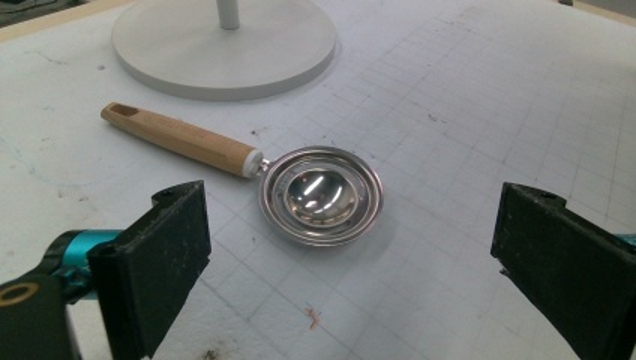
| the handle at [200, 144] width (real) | 0.020 meters |
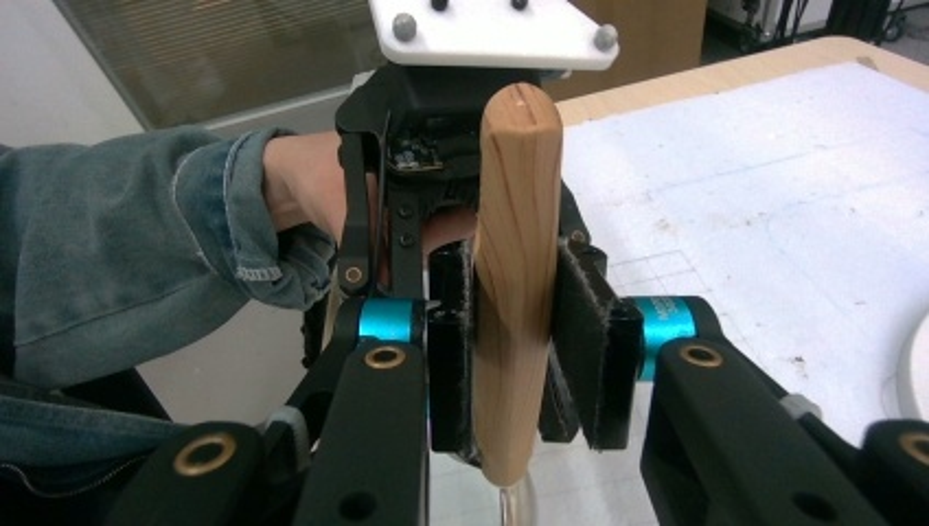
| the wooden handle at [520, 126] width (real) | 0.014 meters |
